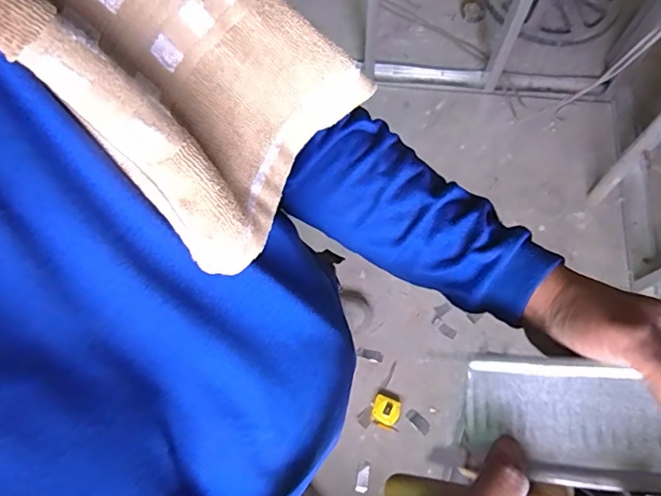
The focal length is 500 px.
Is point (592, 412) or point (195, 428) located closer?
point (195, 428)

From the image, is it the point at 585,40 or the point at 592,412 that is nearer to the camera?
the point at 592,412

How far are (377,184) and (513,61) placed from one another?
1545 mm

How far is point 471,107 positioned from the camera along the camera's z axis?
163.7 cm

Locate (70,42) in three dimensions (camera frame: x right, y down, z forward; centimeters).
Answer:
(-8.6, -6.8, 16.6)

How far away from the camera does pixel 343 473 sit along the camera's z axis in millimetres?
1273

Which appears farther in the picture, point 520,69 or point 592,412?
point 520,69

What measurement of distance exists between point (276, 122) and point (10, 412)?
0.171 meters

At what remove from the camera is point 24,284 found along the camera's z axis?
19.0 cm

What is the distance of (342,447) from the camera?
1303 mm

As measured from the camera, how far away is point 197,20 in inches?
8.41

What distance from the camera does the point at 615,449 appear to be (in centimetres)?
29.6

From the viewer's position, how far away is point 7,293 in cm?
18.5

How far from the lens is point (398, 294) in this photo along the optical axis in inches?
57.50

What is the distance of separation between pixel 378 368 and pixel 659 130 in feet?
2.905

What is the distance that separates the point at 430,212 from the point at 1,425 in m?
0.284

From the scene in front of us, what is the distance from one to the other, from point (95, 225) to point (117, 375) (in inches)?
2.83

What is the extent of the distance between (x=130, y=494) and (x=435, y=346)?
1231mm

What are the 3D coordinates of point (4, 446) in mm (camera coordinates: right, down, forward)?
(-117, 71, 179)

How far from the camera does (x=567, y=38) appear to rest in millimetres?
1674

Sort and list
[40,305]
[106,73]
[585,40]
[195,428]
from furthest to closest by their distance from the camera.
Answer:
[585,40]
[195,428]
[40,305]
[106,73]

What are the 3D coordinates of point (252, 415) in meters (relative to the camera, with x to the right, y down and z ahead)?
(-0.047, 0.100, 0.297)

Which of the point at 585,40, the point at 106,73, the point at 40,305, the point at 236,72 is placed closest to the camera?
the point at 106,73
